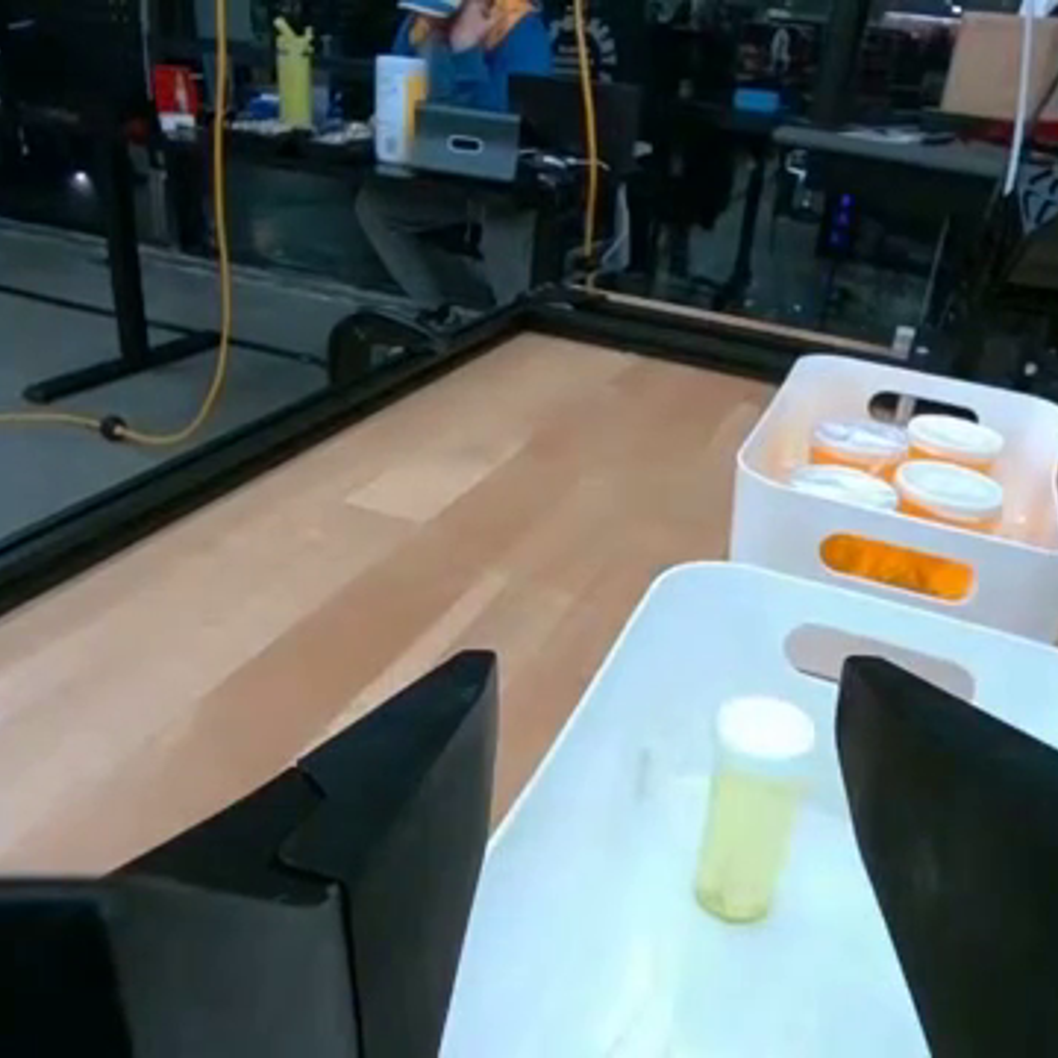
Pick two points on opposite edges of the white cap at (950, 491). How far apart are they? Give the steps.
True size ≈ 4.3 cm
Endpoints: (899, 478), (1001, 504)
Size in pixels = sqrt((1001 - 899)^2 + (504 - 478)^2) = 105 px
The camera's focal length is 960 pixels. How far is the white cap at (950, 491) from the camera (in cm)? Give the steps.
Distance from the camera = focal length * true size / size in pixels = 960 * 4.3 / 105 = 39.3 cm
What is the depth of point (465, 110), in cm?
206.6
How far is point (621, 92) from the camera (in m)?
2.397
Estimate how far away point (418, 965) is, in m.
0.078
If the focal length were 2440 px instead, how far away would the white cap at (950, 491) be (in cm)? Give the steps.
Distance from the camera = focal length * true size / size in pixels = 2440 * 4.3 / 105 = 99.9 cm
